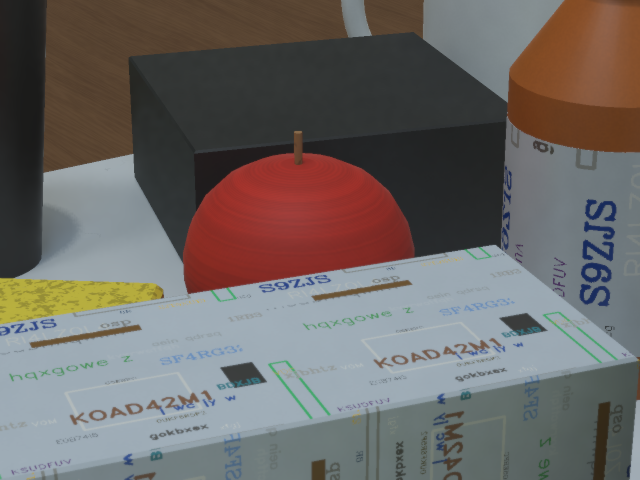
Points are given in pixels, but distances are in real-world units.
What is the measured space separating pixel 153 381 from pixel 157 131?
0.272m

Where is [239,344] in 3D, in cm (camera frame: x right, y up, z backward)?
(-1.8, -2.3, -35.7)

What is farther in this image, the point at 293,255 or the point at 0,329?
the point at 293,255

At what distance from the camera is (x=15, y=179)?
1.833ft

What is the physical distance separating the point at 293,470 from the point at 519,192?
0.178 meters

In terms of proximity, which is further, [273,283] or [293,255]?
[293,255]

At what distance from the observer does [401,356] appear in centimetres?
35.2

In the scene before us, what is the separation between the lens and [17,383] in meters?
0.341

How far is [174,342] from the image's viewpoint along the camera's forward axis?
35.8 cm

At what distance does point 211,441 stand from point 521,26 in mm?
386

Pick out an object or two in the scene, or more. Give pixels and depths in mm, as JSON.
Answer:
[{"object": "box", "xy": [339, 114], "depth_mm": 577}]

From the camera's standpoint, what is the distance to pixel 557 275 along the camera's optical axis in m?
0.478

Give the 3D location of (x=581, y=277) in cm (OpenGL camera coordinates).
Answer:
(7.8, -1.1, -47.4)

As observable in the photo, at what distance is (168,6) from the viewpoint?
13.605 feet

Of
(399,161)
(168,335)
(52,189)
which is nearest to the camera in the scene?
(168,335)

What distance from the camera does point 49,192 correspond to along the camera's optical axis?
65.3cm

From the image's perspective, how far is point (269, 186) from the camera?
0.478m

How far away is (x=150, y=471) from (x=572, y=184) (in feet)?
0.636
